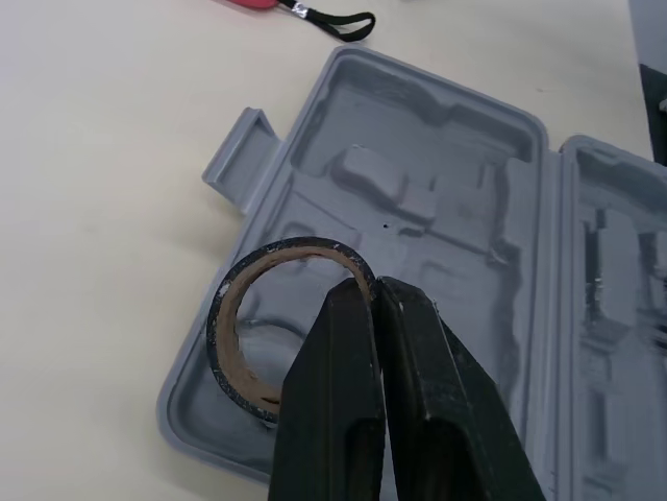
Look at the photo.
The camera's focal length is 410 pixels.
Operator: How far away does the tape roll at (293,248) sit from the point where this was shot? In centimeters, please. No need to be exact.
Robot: 9
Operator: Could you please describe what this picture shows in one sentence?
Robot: A gripper with dark fingers is holding a black-edged ring with a brown inside, which looks like a nearly used-up roll of tape, over an open moulded plastic case on a pale table.
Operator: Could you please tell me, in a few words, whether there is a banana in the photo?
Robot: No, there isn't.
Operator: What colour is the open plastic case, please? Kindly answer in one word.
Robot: Grey
